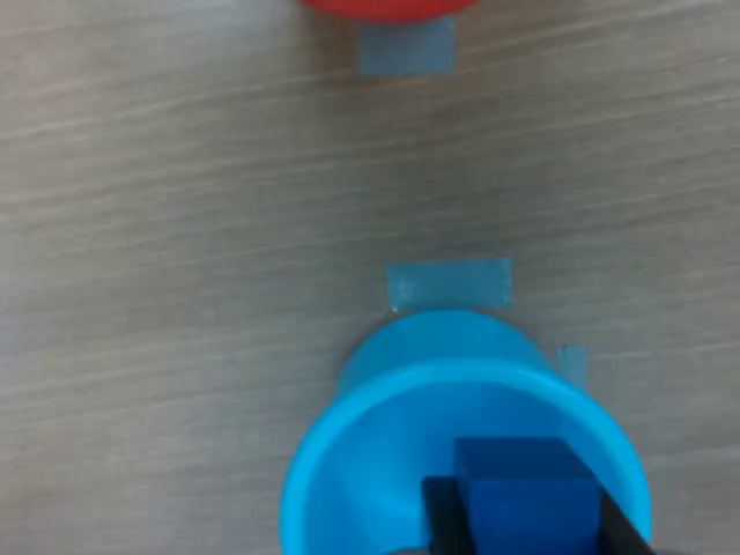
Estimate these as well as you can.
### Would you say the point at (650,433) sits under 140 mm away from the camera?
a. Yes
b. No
b

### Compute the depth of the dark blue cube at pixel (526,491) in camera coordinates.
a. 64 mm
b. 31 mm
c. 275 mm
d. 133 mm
d

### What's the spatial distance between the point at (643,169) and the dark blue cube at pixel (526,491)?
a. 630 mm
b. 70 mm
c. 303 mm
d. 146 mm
d

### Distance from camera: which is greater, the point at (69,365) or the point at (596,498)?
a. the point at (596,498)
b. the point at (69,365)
b

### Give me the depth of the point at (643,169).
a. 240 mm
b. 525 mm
a

